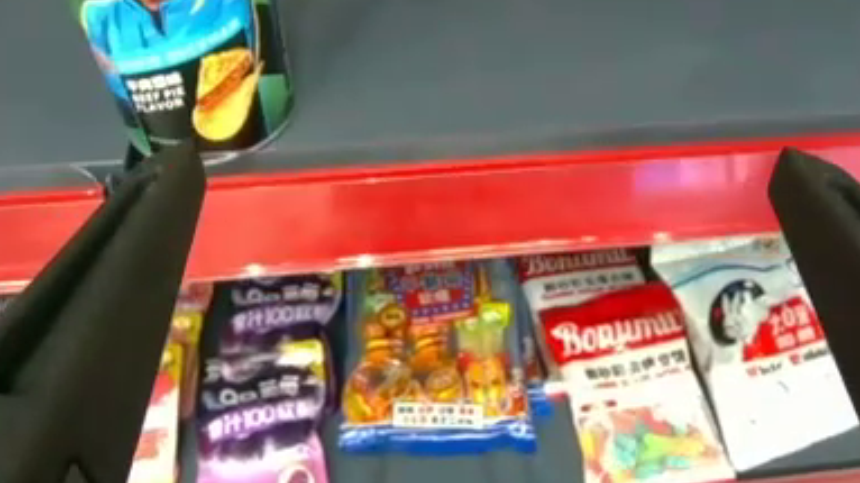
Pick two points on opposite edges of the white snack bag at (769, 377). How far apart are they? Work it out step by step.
Physical size ≈ 17.6 cm
Opposite edges: (720, 254), (798, 450)
Size in pixels = √((798 − 720)² + (450 − 254)²) = 211 px
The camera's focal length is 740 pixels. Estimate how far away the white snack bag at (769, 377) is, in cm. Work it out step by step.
Distance from the camera = focal length × physical size / size in pixels = 740 × 17.6 / 211 = 61.7 cm
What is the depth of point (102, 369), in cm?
9.0
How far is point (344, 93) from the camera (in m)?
0.301
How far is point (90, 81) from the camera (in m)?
0.309
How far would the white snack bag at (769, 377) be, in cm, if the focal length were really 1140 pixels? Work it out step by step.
Distance from the camera = focal length × physical size / size in pixels = 1140 × 17.6 / 211 = 95.1 cm
